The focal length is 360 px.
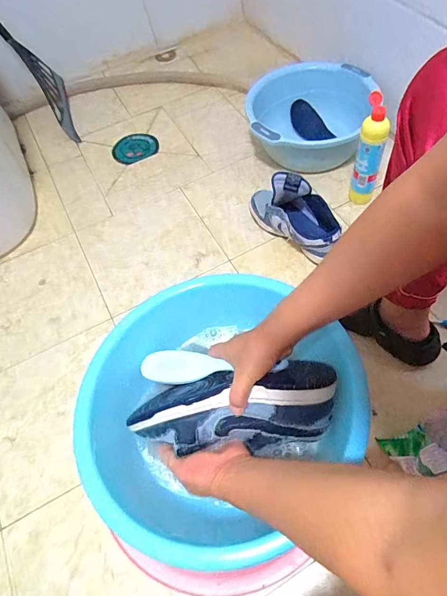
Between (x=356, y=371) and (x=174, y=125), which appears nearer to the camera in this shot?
(x=356, y=371)

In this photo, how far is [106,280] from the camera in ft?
3.012

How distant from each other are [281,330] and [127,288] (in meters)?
0.582

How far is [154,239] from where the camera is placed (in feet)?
3.191

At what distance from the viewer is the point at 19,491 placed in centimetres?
67.5

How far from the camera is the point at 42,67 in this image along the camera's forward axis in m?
1.233

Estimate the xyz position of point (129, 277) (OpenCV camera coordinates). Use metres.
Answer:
(-0.222, -0.047, 0.918)

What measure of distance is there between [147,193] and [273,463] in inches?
34.13

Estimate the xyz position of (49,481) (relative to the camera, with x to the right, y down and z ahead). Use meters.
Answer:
(-0.310, 0.335, 0.678)

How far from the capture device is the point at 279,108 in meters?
1.070

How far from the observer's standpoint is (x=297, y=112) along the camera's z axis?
1.096 metres

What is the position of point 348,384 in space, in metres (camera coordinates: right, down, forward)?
(0.154, 0.105, 0.420)

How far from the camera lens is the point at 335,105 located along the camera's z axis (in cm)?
108.4

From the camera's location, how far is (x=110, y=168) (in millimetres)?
1152

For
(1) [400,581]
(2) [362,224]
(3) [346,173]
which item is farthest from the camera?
(3) [346,173]

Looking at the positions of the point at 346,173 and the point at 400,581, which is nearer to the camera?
the point at 400,581

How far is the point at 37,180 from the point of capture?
44.86 inches

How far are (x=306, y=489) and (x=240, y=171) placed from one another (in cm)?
93.9

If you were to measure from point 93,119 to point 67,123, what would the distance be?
0.264 ft

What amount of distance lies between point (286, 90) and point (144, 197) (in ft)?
1.670

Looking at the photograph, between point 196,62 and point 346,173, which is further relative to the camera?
point 196,62

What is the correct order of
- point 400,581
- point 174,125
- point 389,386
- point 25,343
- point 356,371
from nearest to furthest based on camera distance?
point 400,581 < point 356,371 < point 389,386 < point 25,343 < point 174,125

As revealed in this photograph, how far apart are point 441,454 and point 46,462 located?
0.685m
